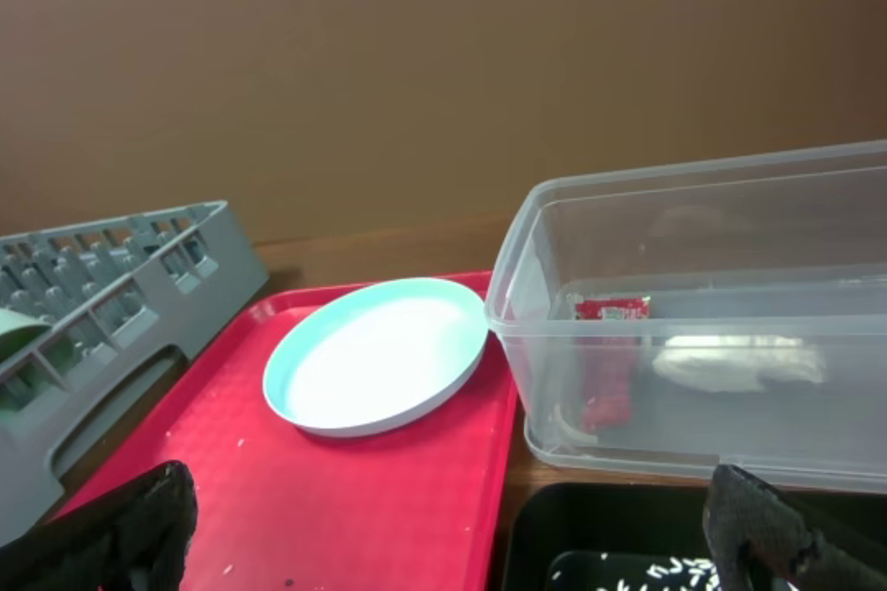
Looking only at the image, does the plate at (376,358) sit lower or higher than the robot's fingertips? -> higher
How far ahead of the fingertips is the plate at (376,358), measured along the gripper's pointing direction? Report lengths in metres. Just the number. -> 0.297
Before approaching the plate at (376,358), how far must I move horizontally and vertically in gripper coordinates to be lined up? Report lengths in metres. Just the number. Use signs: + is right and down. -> (-0.061, 0.155)
